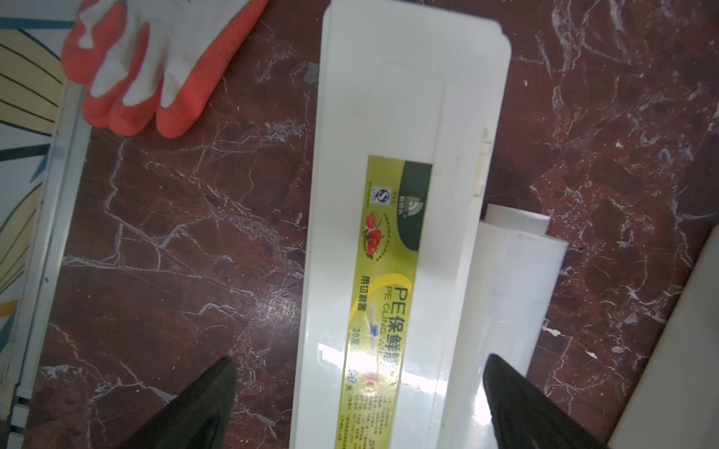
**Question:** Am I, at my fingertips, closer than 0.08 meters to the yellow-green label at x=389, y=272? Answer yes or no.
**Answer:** yes

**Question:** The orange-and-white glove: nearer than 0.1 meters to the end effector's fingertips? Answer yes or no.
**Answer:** no

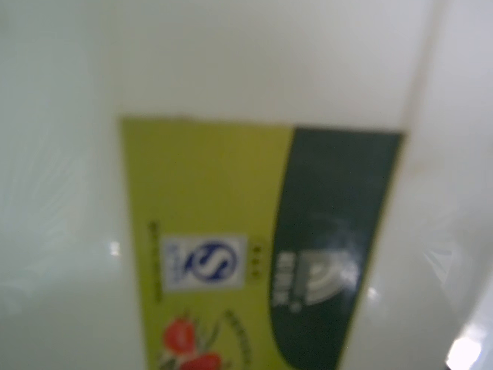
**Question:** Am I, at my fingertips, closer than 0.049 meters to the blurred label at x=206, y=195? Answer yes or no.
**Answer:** no

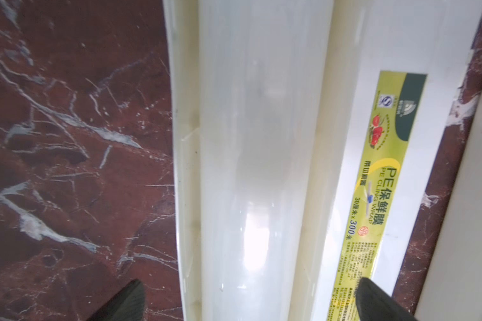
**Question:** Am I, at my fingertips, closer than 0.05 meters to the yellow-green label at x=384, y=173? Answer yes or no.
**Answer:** no

